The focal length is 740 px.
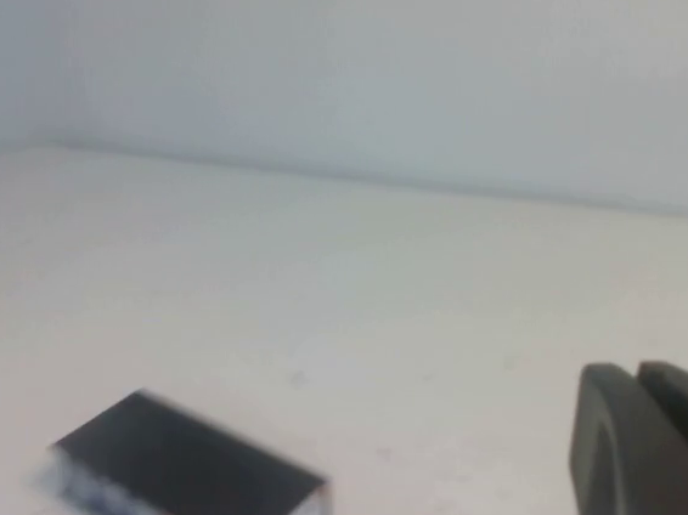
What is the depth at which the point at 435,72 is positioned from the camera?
79.7 cm

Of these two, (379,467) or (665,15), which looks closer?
(379,467)

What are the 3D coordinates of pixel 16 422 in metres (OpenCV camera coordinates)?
(-0.239, 0.121, 0.542)

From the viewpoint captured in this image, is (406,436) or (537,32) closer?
(406,436)

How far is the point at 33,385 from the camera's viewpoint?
1.914ft

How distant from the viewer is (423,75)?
0.80m

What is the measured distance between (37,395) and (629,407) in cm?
55.4

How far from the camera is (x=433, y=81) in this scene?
31.63 inches

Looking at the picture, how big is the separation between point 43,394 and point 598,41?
0.59 m

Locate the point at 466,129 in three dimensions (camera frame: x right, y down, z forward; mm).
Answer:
(134, -140, 812)

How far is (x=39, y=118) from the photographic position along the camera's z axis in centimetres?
109.6

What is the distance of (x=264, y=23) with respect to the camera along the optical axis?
33.80 inches

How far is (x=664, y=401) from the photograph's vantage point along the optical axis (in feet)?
0.33

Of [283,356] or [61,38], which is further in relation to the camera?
[61,38]

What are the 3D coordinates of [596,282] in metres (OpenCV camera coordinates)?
(0.230, 0.023, 0.673)

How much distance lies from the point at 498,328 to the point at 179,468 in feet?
0.99

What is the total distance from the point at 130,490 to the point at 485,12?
56.7 centimetres

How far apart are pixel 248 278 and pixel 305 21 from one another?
1.006 feet

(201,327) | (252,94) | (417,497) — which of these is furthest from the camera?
(252,94)

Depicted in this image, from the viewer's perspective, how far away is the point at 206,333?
0.64 meters

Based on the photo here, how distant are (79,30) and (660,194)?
744 mm

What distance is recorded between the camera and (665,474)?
8.0 cm

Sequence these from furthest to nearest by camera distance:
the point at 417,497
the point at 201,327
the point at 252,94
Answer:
the point at 252,94 > the point at 201,327 > the point at 417,497
